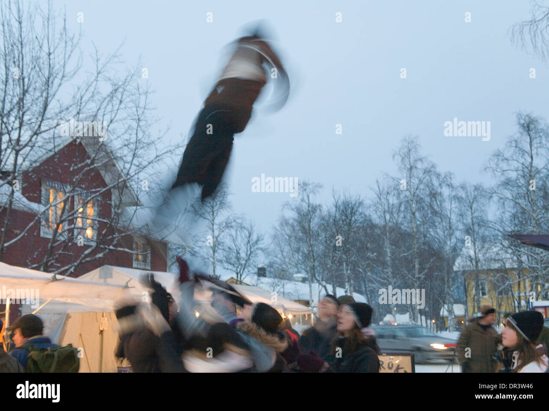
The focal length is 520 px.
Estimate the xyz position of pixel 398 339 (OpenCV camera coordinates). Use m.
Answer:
(2.91, 3.14, 12.12)

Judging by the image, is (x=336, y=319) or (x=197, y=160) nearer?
(x=197, y=160)

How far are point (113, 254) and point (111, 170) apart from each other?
12.0 ft

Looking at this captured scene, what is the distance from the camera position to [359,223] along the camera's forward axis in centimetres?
2633

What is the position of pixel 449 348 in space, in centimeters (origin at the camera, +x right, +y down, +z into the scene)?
(349, 285, 1033)

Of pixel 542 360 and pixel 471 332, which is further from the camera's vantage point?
pixel 471 332

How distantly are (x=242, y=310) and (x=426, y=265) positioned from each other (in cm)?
2391

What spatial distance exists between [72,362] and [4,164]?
292 inches

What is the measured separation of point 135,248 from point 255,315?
0.71 metres

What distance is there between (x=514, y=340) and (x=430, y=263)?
23232mm

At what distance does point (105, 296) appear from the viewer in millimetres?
6290

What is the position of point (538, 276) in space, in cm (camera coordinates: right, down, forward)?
(1154, 311, 2259)

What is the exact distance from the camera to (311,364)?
2.77 m

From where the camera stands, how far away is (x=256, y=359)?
2.07 metres

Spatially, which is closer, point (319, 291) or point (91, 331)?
point (91, 331)

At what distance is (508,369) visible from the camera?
3509 mm

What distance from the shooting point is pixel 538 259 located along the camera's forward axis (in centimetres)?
2178

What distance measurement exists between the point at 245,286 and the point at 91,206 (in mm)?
4616

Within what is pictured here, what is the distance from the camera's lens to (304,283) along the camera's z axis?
4175 centimetres

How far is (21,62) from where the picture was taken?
9736mm

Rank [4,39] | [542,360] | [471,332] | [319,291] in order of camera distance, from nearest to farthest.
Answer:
1. [542,360]
2. [471,332]
3. [4,39]
4. [319,291]

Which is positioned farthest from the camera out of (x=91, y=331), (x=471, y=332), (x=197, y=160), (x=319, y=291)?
(x=319, y=291)
